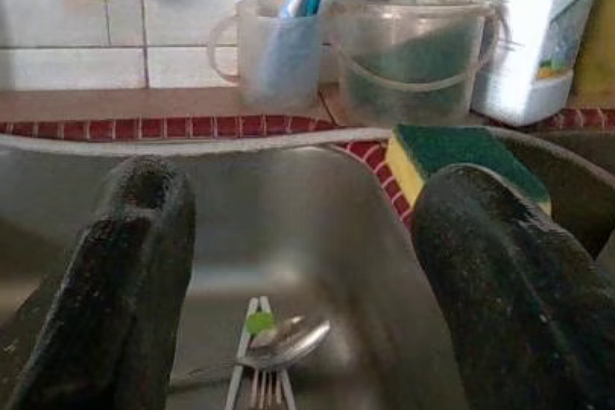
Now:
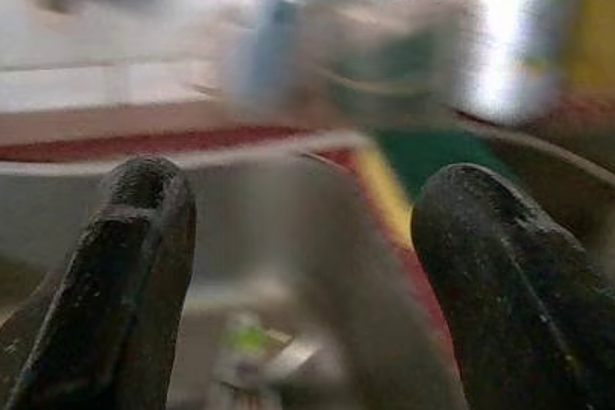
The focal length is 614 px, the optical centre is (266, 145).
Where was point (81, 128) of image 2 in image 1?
[105, 108]
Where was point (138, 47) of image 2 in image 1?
[165, 33]
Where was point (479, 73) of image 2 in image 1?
[497, 76]
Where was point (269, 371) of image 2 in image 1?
[281, 352]
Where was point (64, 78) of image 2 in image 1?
[90, 59]
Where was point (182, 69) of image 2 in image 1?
[206, 56]
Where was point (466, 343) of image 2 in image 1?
on the gripper
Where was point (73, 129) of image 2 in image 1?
[98, 110]
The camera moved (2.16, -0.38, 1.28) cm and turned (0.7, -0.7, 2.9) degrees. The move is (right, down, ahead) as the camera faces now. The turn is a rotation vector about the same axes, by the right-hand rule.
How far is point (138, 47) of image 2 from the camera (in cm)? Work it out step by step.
Match in image 1: (165, 33)
Lens distortion: small
Corrected for the turn = (165, 33) rotated by (-0.7, 0.7, -2.9) degrees = (168, 46)
Shift in x = 168 - 138 = 30 px
Pixels from centre = 168 - 266 = -98 px
Depth = (focal length * move right - pixels from centre * move ahead) / shift = (614 * 2.16 - (-98) * 1.28) / 30 = (1326.24 - (-125.44)) / 30 = 1451.68 / 30 = 48.4 cm
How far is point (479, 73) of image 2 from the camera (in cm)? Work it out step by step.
Match in image 1: (497, 76)
Lens distortion: small
Corrected for the turn = (497, 76) rotated by (-0.7, 0.7, -2.9) degrees = (502, 71)
Shift in x = 502 - 479 = 23 px
Pixels from centre = 502 - 266 = 236 px
Depth = (focal length * move right - pixels from centre * move ahead) / shift = (614 * 2.16 - 236 * 1.28) / 23 = (1326.24 - 302.08) / 23 = 1024.16 / 23 = 44.5 cm
